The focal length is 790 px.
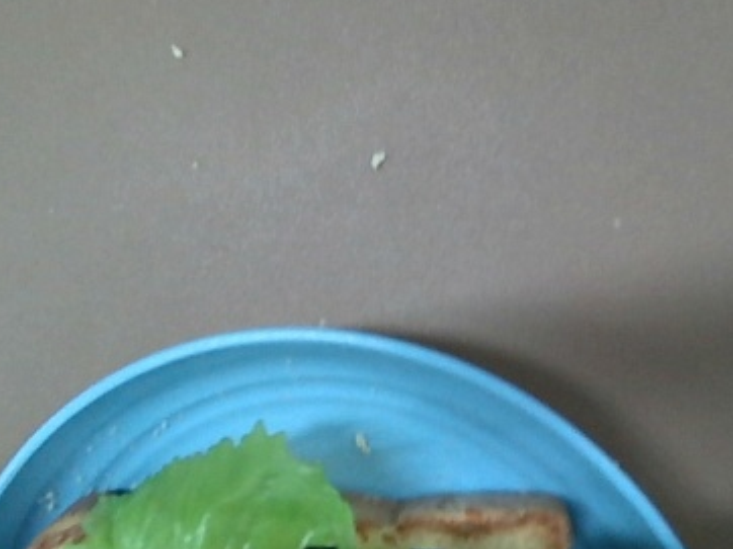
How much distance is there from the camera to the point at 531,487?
0.179m

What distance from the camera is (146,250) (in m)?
0.217

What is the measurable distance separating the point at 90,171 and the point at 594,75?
135 millimetres

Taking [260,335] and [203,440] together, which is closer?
[260,335]

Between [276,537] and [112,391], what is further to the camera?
[112,391]

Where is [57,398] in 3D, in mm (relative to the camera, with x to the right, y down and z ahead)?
(-86, 35, 224)

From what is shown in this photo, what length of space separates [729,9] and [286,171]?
0.115 m

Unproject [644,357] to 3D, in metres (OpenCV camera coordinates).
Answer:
(0.068, 0.020, 0.185)

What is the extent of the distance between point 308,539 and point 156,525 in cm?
3.5

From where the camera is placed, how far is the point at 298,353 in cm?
18.6

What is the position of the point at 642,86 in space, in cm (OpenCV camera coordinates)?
(6.6, -4.5, 18.5)

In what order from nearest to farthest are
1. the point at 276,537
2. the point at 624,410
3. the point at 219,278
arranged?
the point at 276,537
the point at 624,410
the point at 219,278

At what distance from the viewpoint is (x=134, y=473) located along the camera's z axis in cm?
20.6

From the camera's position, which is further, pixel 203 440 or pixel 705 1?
pixel 203 440

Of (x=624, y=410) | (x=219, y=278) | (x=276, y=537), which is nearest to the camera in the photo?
(x=276, y=537)

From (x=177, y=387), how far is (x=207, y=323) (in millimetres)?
23

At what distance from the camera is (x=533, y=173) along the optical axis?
19.1cm

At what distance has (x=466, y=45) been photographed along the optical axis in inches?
7.68

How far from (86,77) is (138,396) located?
0.293 ft

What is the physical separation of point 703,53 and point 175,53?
0.134m

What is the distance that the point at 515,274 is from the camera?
193 millimetres

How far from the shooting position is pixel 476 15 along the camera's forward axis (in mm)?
194

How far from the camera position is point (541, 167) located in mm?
191
